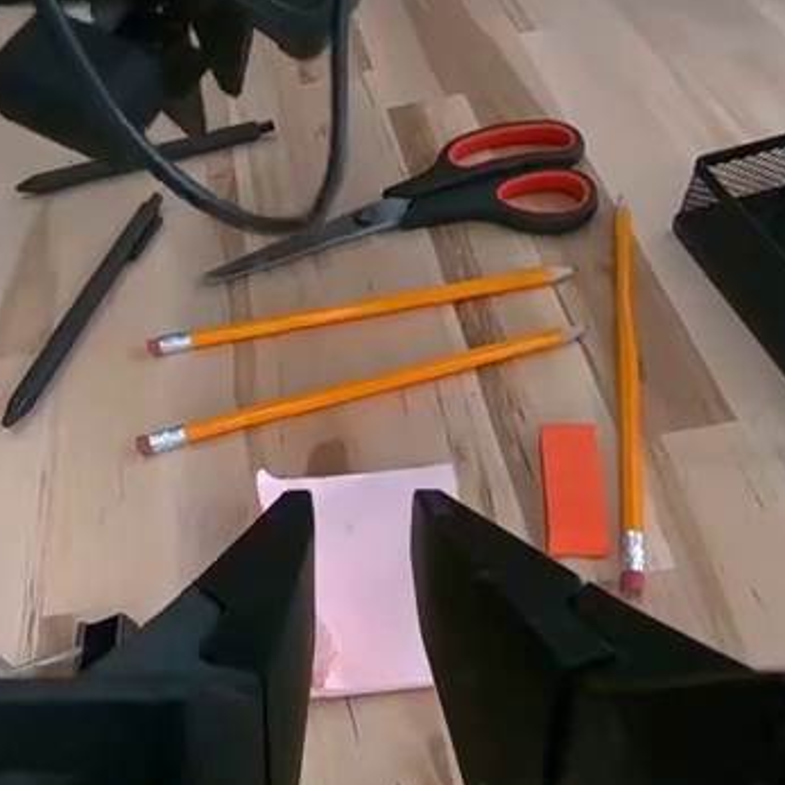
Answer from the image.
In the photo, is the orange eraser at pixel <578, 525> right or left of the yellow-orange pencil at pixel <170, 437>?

Right.

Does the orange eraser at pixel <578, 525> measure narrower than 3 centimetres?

Yes.

